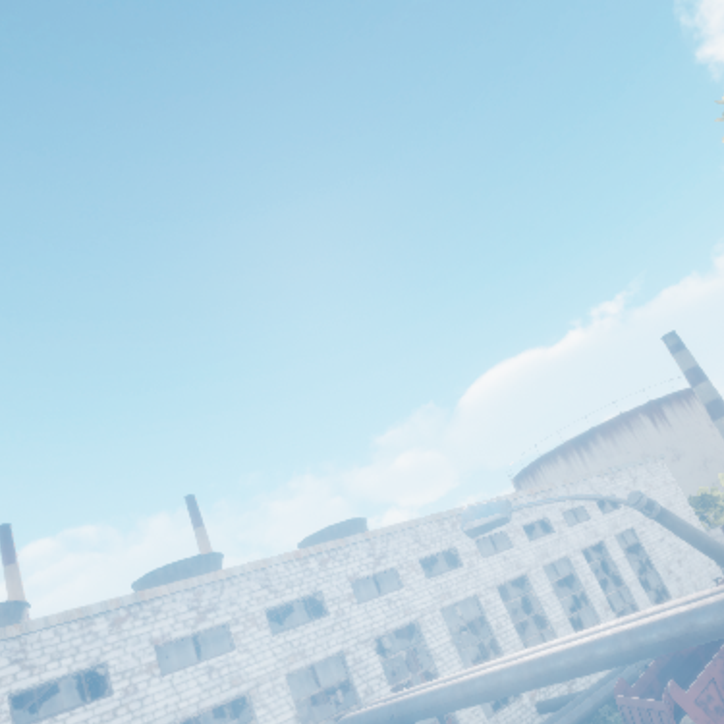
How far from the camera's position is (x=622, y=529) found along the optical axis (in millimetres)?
41992

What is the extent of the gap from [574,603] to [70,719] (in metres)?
39.3

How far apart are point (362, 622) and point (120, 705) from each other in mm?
10327

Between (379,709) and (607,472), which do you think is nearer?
(379,709)

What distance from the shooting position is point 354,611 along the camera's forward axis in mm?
26157

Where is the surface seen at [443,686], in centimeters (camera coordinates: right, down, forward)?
(173, 698, 1275)

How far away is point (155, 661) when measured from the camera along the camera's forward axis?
67.5 feet

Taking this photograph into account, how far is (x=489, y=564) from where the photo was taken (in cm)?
3255

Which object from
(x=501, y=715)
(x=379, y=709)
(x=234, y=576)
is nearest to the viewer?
(x=379, y=709)

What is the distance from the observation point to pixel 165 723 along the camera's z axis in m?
19.7

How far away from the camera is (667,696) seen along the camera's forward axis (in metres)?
14.5

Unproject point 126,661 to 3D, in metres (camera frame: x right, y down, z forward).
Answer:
(-7.86, 10.10, 20.08)

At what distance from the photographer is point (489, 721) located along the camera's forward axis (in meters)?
26.9

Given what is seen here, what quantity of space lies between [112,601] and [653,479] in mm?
42381

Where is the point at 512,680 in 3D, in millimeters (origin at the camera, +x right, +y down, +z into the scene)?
(2850, 6078, 11302)

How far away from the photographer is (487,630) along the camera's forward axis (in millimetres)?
31077

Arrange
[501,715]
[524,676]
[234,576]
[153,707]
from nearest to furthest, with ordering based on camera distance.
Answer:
1. [524,676]
2. [153,707]
3. [234,576]
4. [501,715]

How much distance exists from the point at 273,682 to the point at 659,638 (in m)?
17.2

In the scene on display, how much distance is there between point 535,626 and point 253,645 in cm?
3434

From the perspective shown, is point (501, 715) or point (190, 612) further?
point (501, 715)

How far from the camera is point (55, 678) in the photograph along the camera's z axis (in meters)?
18.7

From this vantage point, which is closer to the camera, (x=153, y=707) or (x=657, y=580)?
(x=153, y=707)

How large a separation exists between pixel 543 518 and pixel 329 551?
16587mm
